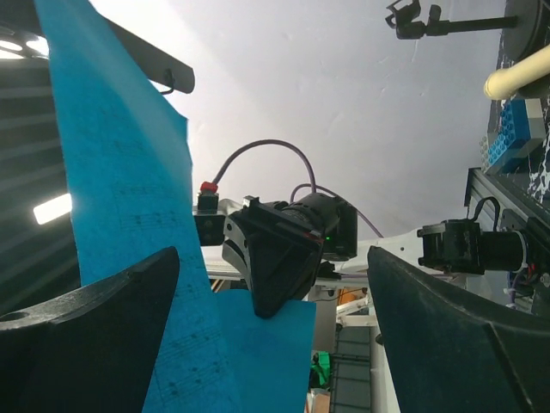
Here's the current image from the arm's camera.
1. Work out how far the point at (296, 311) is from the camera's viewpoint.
10.5 in.
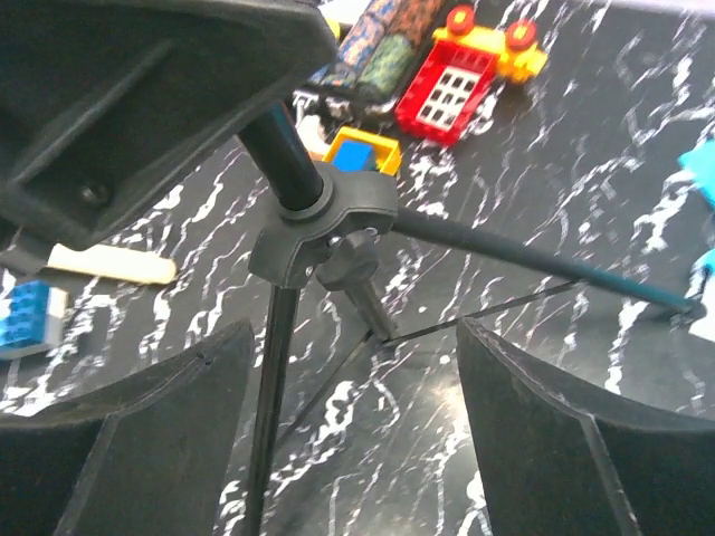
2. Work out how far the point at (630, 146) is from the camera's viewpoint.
16.2 in.
